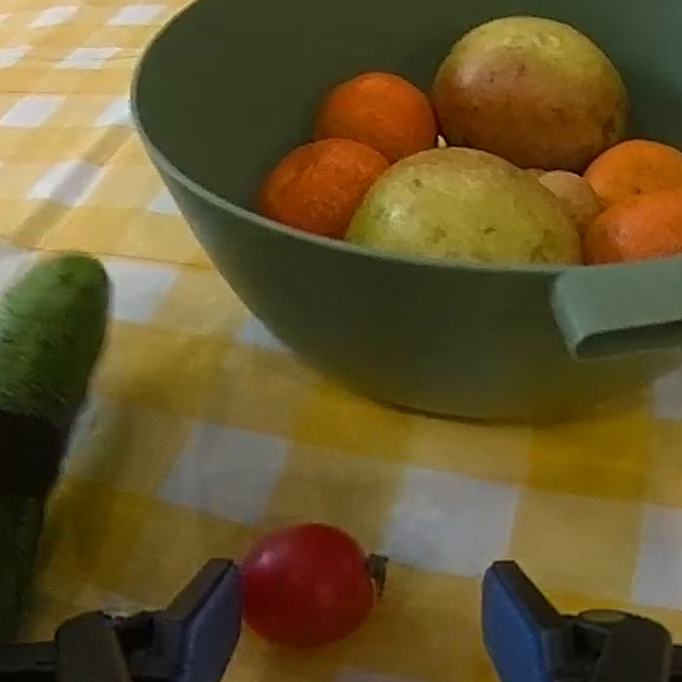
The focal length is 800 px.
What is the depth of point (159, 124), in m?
0.200
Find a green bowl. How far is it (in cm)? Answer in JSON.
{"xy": [230, 84], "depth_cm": 24.6}
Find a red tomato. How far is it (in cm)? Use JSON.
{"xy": [307, 581], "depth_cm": 17.1}
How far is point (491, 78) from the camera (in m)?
0.244
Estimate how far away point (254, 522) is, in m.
0.205
